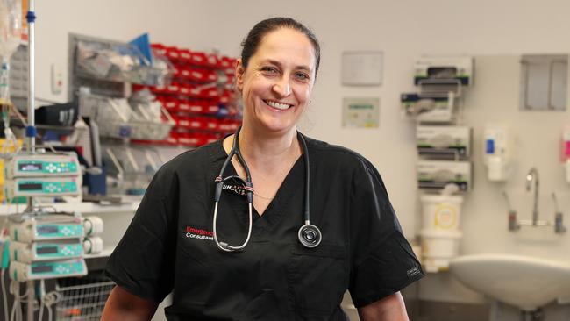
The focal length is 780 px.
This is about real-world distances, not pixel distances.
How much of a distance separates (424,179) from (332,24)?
4.43ft

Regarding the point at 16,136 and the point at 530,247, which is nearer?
the point at 16,136

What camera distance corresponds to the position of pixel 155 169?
4.92m

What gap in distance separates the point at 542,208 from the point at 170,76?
103 inches

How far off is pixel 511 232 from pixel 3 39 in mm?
3477

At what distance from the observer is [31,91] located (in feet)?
10.2

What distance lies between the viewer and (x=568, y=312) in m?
5.12

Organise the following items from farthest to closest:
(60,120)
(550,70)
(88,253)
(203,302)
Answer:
(550,70) > (60,120) > (88,253) > (203,302)

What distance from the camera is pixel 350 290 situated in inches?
66.8

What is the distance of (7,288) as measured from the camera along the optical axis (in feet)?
11.1

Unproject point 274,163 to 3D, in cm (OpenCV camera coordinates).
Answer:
(-2, 1, 173)

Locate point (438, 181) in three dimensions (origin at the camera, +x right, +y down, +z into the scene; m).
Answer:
(1.03, 0.14, 5.21)

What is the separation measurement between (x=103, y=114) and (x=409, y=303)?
2.37m

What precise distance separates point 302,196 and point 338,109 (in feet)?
13.3

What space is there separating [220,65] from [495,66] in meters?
1.90

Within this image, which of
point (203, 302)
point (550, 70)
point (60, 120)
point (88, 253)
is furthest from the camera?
point (550, 70)

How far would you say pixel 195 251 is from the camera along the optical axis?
62.9 inches

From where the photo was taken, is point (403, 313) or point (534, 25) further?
point (534, 25)

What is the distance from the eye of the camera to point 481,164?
209 inches

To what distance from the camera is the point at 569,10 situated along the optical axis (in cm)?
511

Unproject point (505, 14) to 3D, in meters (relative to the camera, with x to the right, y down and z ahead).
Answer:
(1.49, -0.99, 5.27)

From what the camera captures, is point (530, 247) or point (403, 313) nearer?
point (403, 313)

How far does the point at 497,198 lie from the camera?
5.28 metres
